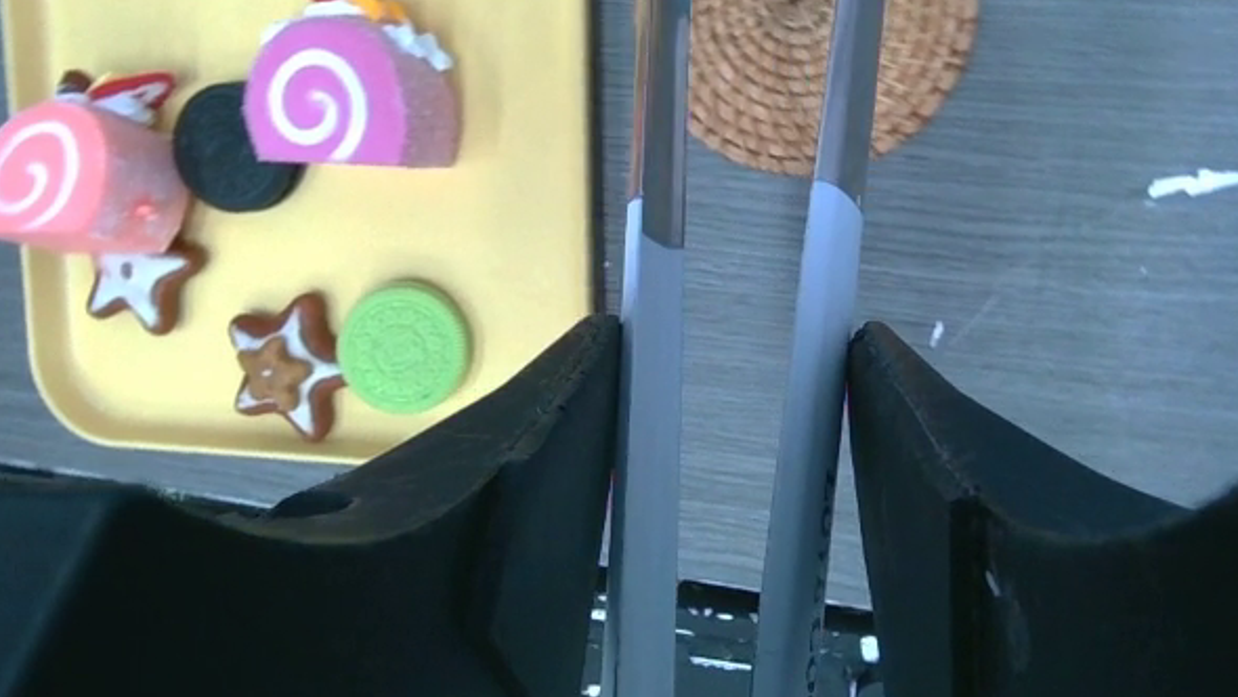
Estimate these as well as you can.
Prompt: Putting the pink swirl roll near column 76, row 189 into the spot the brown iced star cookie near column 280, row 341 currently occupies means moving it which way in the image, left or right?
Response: right

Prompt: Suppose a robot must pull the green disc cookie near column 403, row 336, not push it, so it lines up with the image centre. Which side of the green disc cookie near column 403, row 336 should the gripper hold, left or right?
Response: right

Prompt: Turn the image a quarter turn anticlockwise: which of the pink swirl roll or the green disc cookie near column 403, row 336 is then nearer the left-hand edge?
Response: the pink swirl roll

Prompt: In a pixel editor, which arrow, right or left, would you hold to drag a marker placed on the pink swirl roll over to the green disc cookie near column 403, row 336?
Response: right

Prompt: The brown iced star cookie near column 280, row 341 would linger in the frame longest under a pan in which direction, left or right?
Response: left

